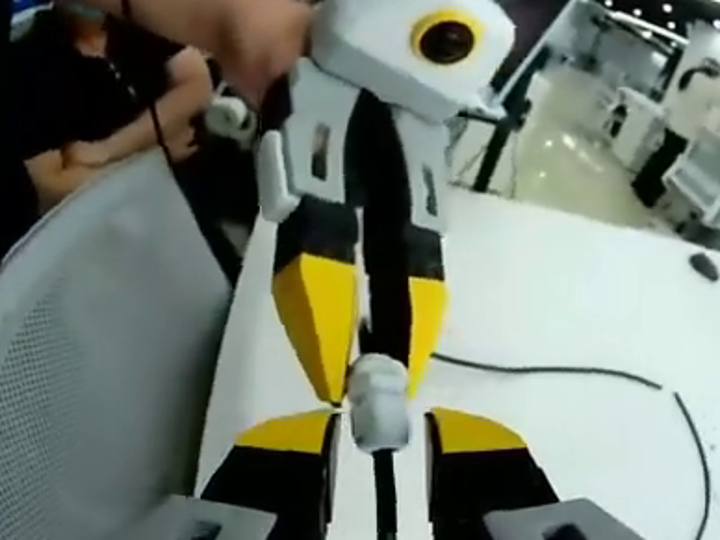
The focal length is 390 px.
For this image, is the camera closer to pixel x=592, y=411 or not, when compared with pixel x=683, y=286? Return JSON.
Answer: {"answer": true}
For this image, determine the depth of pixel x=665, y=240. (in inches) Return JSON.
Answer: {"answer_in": 28.5}
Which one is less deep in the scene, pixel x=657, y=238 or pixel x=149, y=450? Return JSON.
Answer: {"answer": "pixel x=149, y=450"}
